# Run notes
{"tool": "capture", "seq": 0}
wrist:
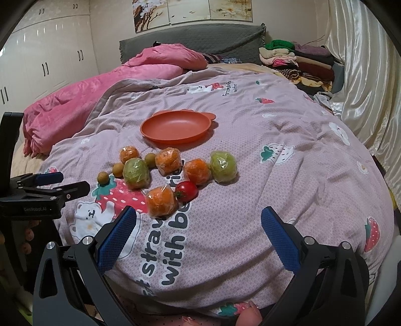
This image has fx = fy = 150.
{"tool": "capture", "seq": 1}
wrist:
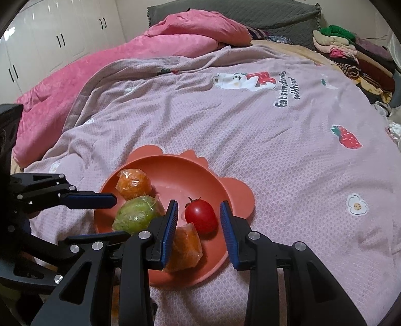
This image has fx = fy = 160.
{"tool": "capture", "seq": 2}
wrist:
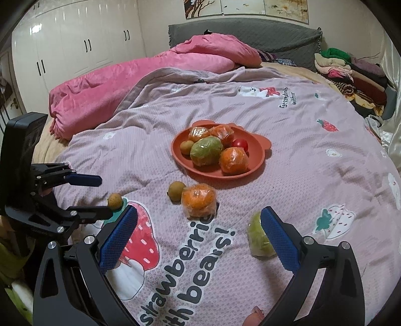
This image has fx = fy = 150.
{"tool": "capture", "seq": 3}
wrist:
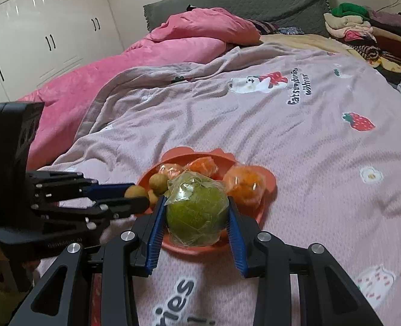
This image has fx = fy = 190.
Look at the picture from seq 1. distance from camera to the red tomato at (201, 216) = 5 inches
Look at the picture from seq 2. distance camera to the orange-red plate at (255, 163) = 9 inches
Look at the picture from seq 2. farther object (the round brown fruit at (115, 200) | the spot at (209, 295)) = the round brown fruit at (115, 200)
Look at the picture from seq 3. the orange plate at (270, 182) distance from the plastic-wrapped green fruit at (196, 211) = 5 inches
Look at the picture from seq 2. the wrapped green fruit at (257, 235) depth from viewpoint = 5 inches
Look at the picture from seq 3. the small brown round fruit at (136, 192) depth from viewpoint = 7 inches
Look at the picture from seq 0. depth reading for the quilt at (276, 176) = 8 inches
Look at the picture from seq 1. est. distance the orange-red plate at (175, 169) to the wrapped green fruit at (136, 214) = 3 inches
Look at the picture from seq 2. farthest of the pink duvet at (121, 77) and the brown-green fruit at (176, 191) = the pink duvet
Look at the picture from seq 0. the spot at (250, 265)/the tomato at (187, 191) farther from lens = the tomato at (187, 191)
